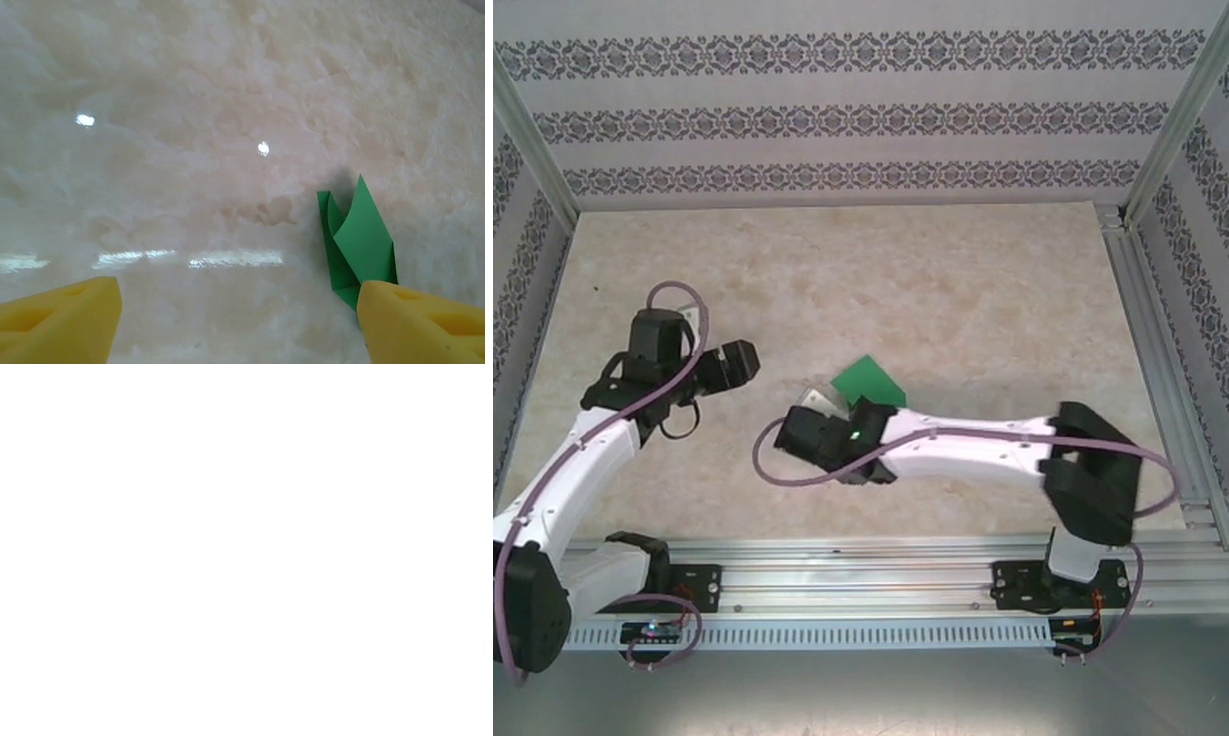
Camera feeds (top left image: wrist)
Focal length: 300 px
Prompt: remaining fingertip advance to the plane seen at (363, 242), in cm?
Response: 16.5 centimeters along the approach axis.

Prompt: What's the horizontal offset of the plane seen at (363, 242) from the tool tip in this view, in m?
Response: My estimate is 0.119 meters right.

